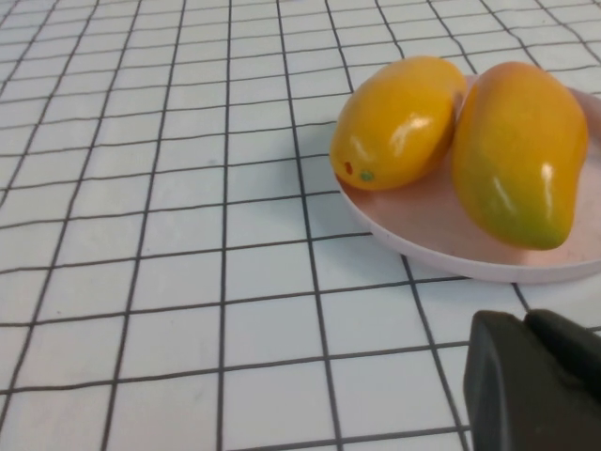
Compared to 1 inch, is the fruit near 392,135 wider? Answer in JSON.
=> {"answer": true}
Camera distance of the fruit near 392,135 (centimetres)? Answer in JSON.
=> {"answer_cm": 29.7}
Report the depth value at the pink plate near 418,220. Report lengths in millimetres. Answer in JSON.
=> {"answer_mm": 318}
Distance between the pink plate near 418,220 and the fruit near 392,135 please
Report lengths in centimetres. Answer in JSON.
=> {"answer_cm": 5.2}
